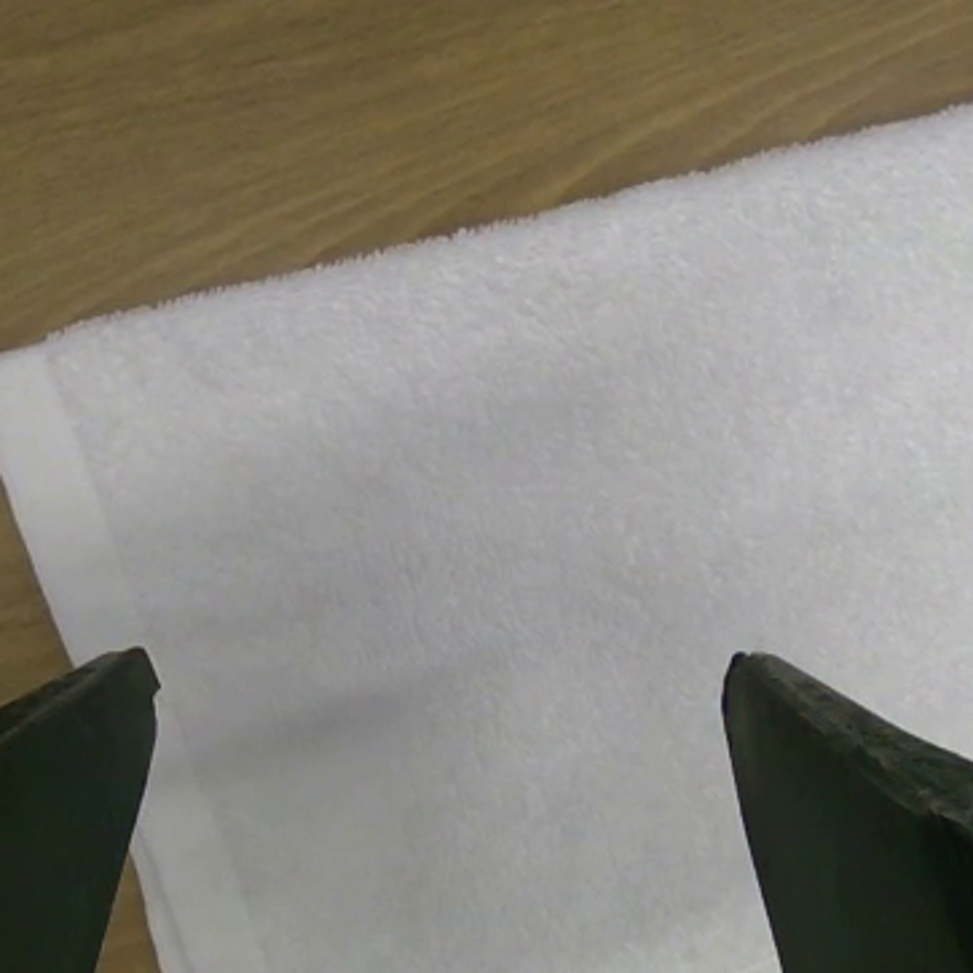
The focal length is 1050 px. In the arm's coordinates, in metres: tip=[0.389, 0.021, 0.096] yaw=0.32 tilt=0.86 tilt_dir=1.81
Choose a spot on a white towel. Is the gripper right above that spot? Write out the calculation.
White towel: at (939, 408)
Spot straight below the gripper: (420, 621)
Gap right in the picture ≈ 0.118 m
Gap up in the picture ≈ 0.046 m
Picture right, in the arm's axes = (cos(yaw), sin(yaw)) = (cos(0.32), sin(0.32)) = (0.949, 0.315)
Picture up, in the arm's axes = (-sin(yaw), cos(yaw)) = (-0.315, 0.949)
Move = gap right · picture right + gap up · picture up = 0.118 · (0.949, 0.315) + 0.046 · (-0.315, 0.949) = (0.097, 0.081) m
Goal = tip + move = (0.389, 0.021) + (0.097, 0.081) = (0.486, 0.102) m
Length of the move = √(0.097² + 0.081²) = 0.126 m
Lined up (within 0.02 m)? 0.126 ≥ 0.02, so no
